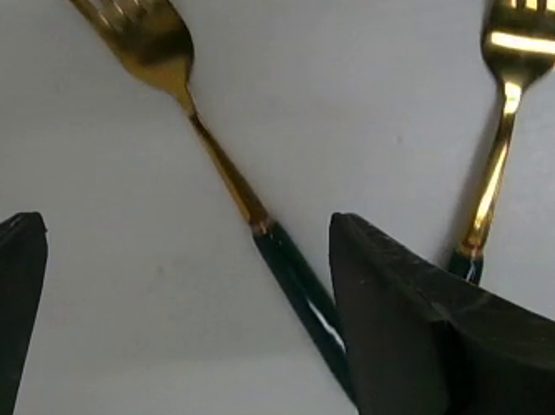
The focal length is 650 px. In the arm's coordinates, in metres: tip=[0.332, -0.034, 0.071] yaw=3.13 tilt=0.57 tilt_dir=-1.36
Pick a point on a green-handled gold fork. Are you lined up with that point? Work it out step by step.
Green-handled gold fork: at (532, 19)
Spot straight below the gripper: (216, 147)
Error right in the image ≈ 0.089 m
Error up in the image ≈ 0.041 m
Image right, in the arm's axes = (cos(yaw), sin(yaw)) = (cos(3.13), sin(3.13)) = (-1.000, 0.012)
Image up, in the arm's axes = (-sin(yaw), cos(yaw)) = (-0.012, -1.000)
Move = error right · image right + error up · image up = 0.089 · (-1.000, 0.012) + 0.041 · (-0.012, -1.000) = (-0.089, -0.040) m
Target = tip + move = (0.332, -0.034) + (-0.089, -0.040) = (0.243, -0.074) m
Length of the move = √((-0.089)² + (-0.040)²) = 0.098 m
Lined up (within 0.02 m)? 0.098 ≥ 0.02, so no
